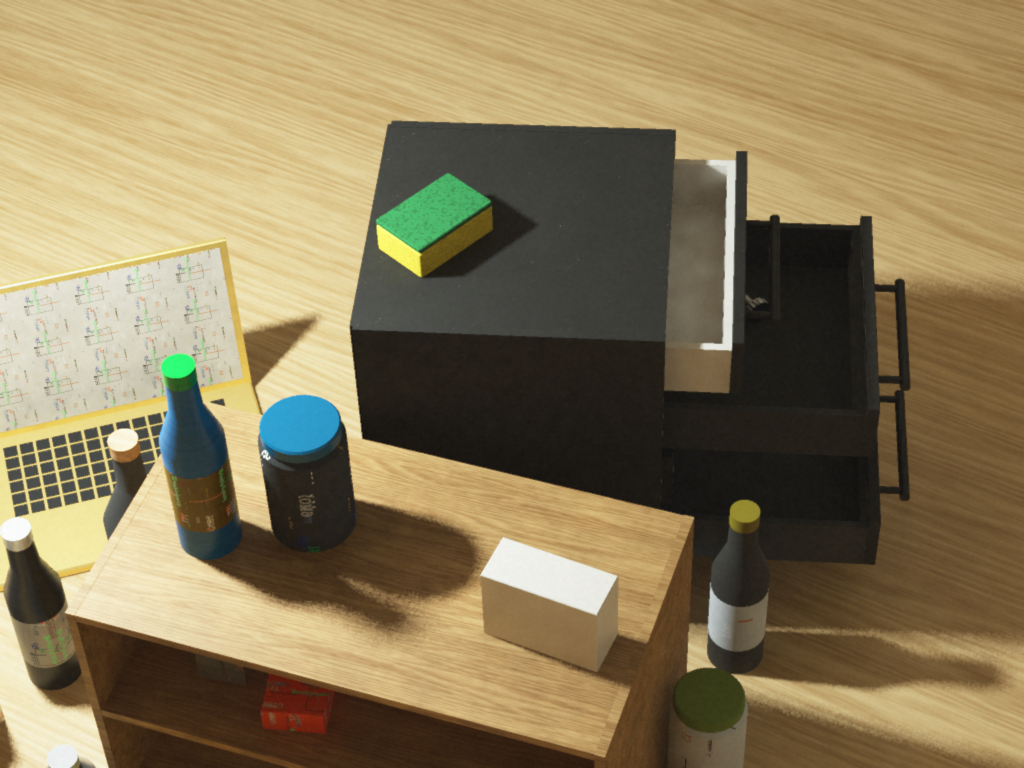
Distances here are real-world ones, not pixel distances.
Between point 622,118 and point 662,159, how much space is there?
73.4 centimetres

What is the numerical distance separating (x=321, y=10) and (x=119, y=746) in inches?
52.38

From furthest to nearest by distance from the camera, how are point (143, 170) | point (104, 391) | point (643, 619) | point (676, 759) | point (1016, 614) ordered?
point (143, 170) > point (104, 391) > point (1016, 614) > point (676, 759) > point (643, 619)

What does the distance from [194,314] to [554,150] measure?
1.732 ft

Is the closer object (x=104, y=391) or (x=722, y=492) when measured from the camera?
(x=722, y=492)

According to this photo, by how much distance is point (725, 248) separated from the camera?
2.246 metres

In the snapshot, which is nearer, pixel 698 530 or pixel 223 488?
pixel 223 488

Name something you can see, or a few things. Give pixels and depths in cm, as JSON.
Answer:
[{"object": "bottle", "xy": [38, 610], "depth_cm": 227.5}, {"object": "laptop", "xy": [104, 382], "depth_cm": 260.7}]

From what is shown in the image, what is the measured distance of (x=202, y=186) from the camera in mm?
2935

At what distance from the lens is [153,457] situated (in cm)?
258.4

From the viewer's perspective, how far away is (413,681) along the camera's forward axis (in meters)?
1.988

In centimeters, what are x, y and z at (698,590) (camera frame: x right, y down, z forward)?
(20.5, 22.7, 244.1)

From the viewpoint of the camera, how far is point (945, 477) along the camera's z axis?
8.351ft

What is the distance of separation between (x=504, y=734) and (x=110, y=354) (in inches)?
33.66

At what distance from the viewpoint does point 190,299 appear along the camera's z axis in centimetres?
257.3

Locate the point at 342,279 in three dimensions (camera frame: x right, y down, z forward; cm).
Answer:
(-21.4, -13.2, 280.3)

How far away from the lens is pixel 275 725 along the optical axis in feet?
6.990

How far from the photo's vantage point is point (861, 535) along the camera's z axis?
2.307 metres
